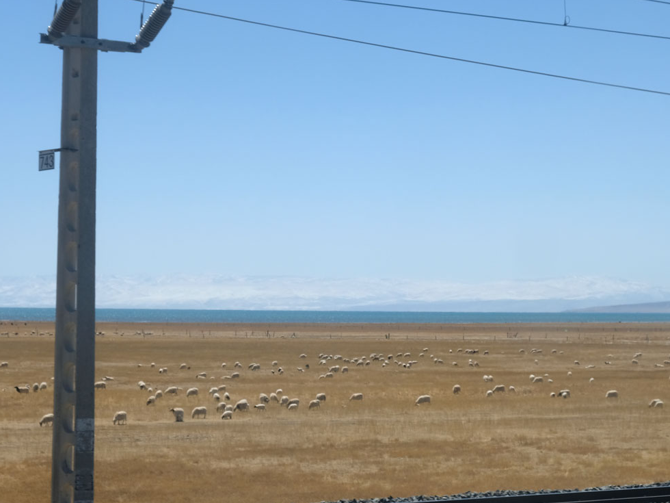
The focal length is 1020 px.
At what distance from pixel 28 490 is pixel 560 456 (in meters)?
14.8

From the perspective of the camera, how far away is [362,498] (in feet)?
72.4

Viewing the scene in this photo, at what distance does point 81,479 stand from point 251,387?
40500mm

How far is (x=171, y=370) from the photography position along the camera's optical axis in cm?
6844

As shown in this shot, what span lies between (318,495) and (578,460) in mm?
9067

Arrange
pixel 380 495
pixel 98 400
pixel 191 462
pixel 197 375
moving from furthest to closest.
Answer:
pixel 197 375
pixel 98 400
pixel 191 462
pixel 380 495

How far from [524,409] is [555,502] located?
96.2ft

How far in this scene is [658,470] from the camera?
2713 cm

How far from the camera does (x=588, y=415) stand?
41.7 m

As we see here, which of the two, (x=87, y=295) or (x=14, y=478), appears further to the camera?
(x=14, y=478)

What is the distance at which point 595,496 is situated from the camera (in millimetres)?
15392

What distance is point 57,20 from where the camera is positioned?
1390 centimetres

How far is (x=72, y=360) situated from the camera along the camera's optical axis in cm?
1406

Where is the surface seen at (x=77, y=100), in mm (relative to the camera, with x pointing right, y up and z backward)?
(-3594, 2106, -14313)

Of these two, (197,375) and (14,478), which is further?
(197,375)

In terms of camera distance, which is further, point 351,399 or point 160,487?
point 351,399

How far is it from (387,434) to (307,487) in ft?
33.7

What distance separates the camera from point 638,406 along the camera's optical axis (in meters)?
45.4

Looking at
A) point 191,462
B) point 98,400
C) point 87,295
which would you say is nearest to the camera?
point 87,295

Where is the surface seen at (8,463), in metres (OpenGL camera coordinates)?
(-8.81, -5.72, -28.21)

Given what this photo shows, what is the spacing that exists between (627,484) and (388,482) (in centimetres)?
575

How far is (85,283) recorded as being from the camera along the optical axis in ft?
46.1

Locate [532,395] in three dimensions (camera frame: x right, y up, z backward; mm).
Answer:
(9812, -7130, -50555)
